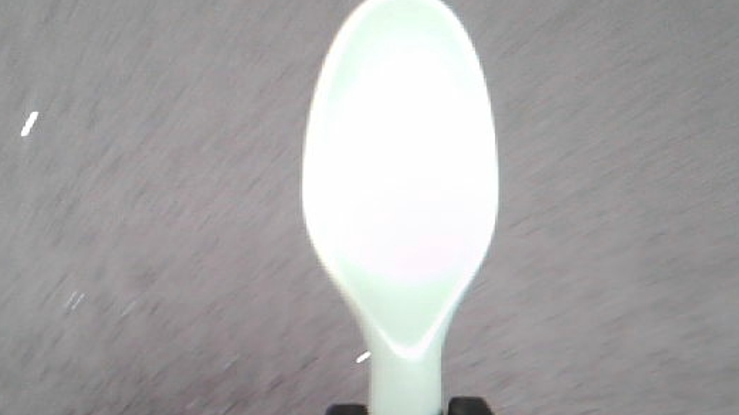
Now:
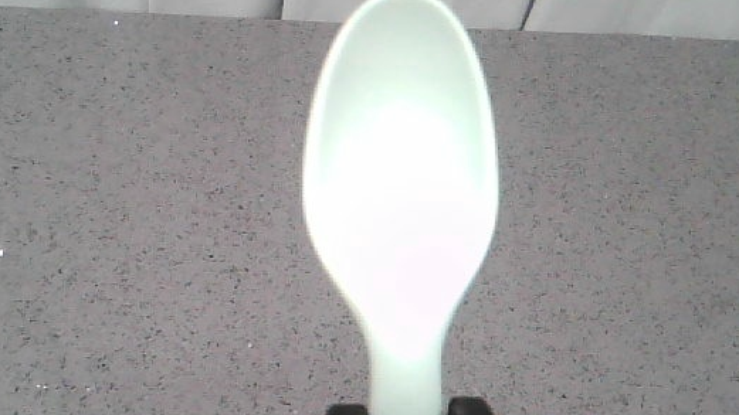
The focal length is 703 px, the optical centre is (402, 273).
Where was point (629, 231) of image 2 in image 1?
[729, 183]
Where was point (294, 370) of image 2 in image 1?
[341, 321]
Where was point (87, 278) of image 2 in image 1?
[103, 193]
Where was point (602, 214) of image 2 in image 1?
[699, 160]
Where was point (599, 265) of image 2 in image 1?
[693, 221]
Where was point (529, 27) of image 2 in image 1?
out of view
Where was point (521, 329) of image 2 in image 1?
[601, 291]
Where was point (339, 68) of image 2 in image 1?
moved
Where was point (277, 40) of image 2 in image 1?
out of view
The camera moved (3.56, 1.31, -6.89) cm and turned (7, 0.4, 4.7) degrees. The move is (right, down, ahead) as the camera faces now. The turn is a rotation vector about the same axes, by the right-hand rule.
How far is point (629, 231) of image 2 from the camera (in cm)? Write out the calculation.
Match in image 1: (729, 183)
Lens distortion: small
With the camera's turn undone = (729, 183) rotated by (-7, -0.4, -4.7) degrees = (715, 244)
Shift in x = 715 - 629 = 86 px
Pixels from centre = 715 - 402 = 313 px
Depth = (focal length × move right - pixels from centre × move ahead) / shift = (703 × 3.56 - 313 × (-6.89)) / 86 = (2502.68 - (-2156.57)) / 86 = 4659.25 / 86 = 54.2 cm
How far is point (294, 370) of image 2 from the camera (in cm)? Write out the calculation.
Match in image 1: (341, 321)
Lens distortion: small
With the camera's turn undone = (341, 321) rotated by (-7, -0.4, -4.7) degrees = (343, 414)
Shift in x = 343 - 294 = 49 px
Pixels from centre = 343 - 402 = -59 px
Depth = (focal length × move right - pixels from centre × move ahead) / shift = (703 × 3.56 - (-59) × (-6.89)) / 49 = (2502.68 - 406.51) / 49 = 2096.17 / 49 = 42.8 cm
